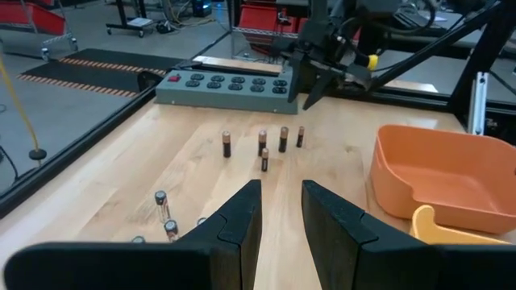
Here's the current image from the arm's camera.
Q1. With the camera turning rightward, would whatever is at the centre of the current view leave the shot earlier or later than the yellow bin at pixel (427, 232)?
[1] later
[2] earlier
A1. [2] earlier

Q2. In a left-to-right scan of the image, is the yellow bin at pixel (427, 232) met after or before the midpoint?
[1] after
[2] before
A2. [1] after

